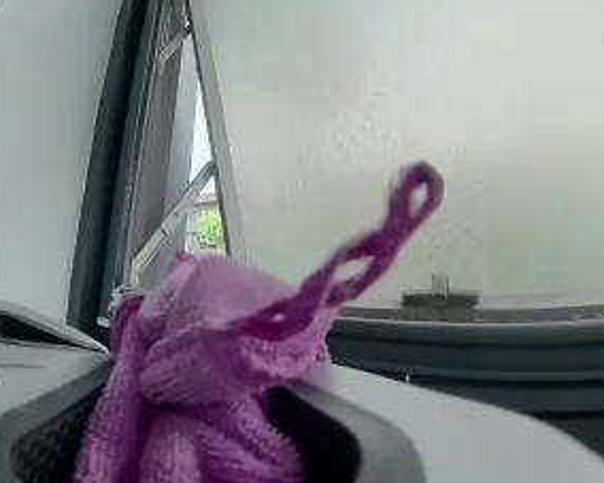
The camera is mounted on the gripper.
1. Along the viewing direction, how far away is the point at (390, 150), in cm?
Approx. 47.9 cm
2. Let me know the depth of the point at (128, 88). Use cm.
Approx. 44.5 cm
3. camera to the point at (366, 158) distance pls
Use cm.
Approx. 49.5 cm
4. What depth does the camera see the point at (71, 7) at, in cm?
Approx. 35.1 cm
